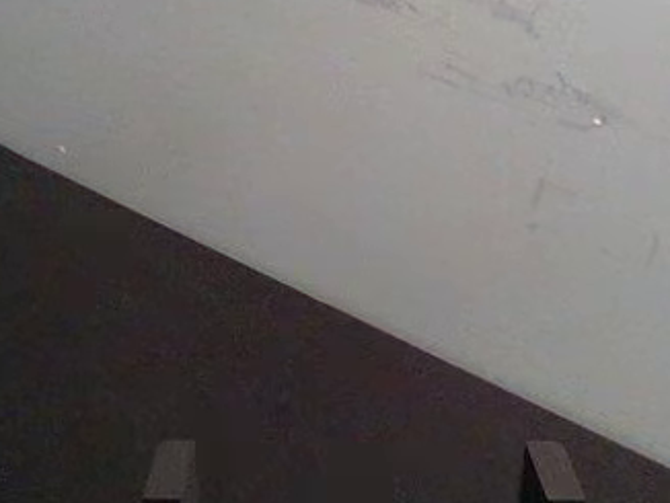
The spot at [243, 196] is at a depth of 448 millimeters.
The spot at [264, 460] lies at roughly 341 millimeters from the camera.
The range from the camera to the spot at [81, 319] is 366 millimeters.
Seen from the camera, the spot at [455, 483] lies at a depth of 366 millimeters.
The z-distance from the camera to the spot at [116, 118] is 450 millimeters.
